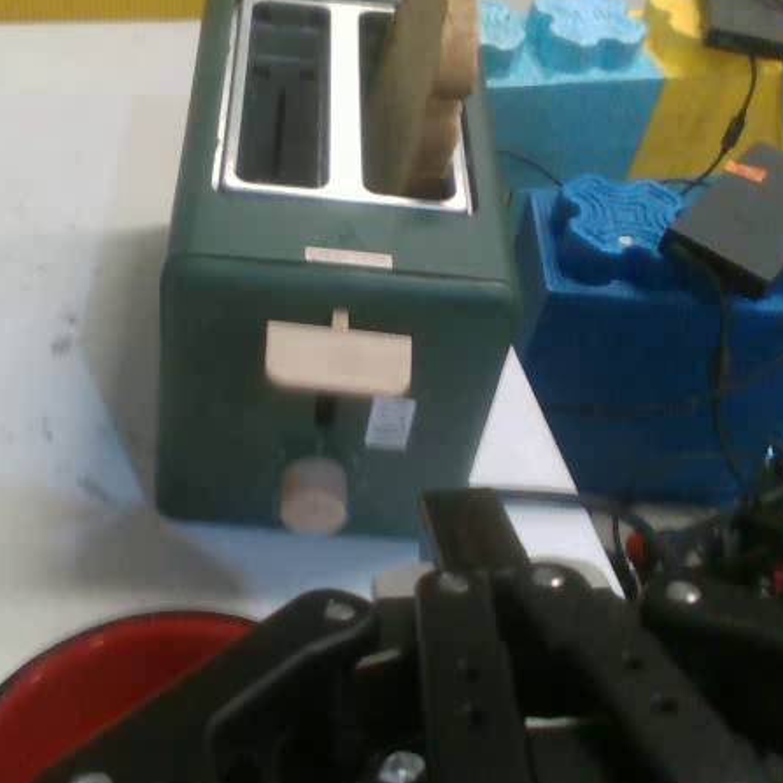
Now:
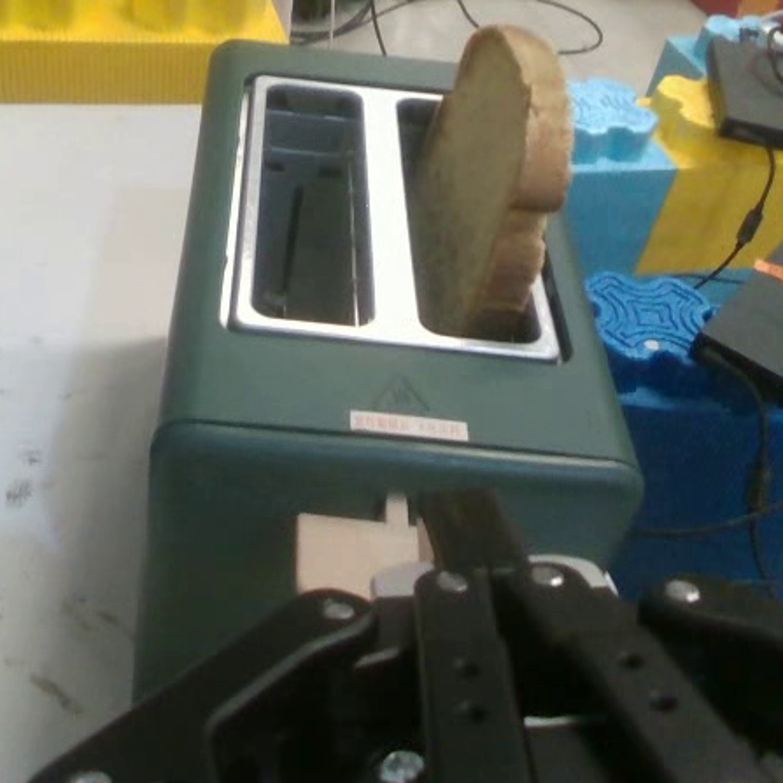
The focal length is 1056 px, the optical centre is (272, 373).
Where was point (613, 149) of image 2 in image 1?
[604, 60]
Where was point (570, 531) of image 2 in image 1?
[469, 336]
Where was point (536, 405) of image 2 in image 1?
[446, 243]
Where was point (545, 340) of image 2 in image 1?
[459, 198]
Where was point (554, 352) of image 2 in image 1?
[465, 207]
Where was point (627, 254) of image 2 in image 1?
[618, 162]
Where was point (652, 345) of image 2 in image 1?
[625, 241]
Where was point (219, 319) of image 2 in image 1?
[211, 183]
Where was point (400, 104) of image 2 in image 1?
[361, 16]
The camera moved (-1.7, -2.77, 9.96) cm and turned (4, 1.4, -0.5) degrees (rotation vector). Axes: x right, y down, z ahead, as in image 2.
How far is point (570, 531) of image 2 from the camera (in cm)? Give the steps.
Match in image 1: (469, 336)
Lens distortion: small
With the camera's turn undone = (469, 336) rotated by (-4, -1.4, 0.5) degrees = (442, 411)
Shift in x = 442 − 570 = -128 px
Pixels from centre = 442 − 272 = 170 px
Depth = (focal length × move right − pixels from centre × move ahead) ÷ shift = (1056 × (-1.7) − 170 × 9.96) ÷ (-128) = (-1795.2 − 1693.2) ÷ (-128) = -3488.4 ÷ (-128) = 27.3 cm
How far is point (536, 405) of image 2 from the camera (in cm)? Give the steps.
Match in image 1: (446, 243)
Lens distortion: small
With the camera's turn undone = (446, 243) rotated by (-4, -1.4, 0.5) degrees = (419, 319)
Shift in x = 419 − 536 = -117 px
Pixels from centre = 419 − 272 = 147 px
Depth = (focal length × move right − pixels from centre × move ahead) ÷ shift = (1056 × (-1.7) − 147 × 9.96) ÷ (-117) = (-1795.2 − 1464.12) ÷ (-117) = -3259.32 ÷ (-117) = 27.9 cm
